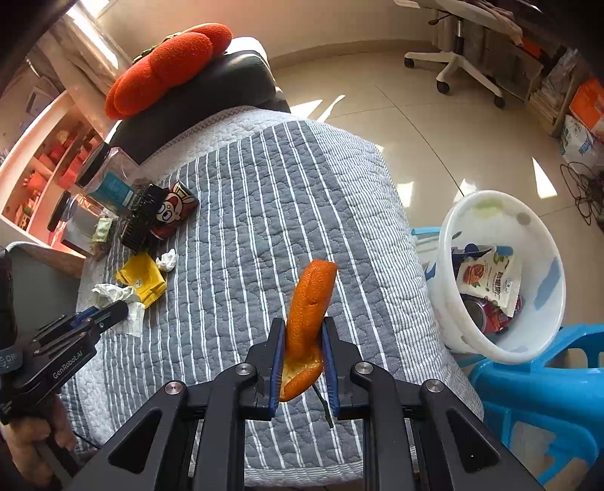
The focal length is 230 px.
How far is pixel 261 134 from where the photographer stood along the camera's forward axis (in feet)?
1.14

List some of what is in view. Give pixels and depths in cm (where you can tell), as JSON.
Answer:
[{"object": "orange cushion", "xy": [165, 72]}, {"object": "blue stool", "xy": [536, 400]}, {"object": "white bin", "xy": [544, 332]}, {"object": "office chair", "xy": [461, 60]}, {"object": "orange peel", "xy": [312, 298], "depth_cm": 10.9}]

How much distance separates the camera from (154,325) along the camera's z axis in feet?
0.93

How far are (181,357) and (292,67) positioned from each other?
1.51 meters

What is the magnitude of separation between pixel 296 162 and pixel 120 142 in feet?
1.69

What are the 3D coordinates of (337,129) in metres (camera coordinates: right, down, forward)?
(0.057, -0.224, 0.333)

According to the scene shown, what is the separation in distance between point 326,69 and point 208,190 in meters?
1.14

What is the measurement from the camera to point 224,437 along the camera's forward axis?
0.146 feet

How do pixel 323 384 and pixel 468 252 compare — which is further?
pixel 468 252

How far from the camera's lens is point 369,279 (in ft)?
0.76

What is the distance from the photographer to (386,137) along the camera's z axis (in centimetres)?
65.0

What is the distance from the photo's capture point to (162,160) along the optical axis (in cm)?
41.6

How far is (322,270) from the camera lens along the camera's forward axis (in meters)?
0.12

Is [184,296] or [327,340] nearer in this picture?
[327,340]

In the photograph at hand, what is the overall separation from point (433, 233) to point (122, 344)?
575mm

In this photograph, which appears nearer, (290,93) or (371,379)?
(371,379)

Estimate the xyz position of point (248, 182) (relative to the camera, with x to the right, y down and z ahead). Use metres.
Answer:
(-0.081, -0.123, 0.322)

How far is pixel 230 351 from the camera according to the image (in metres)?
0.24
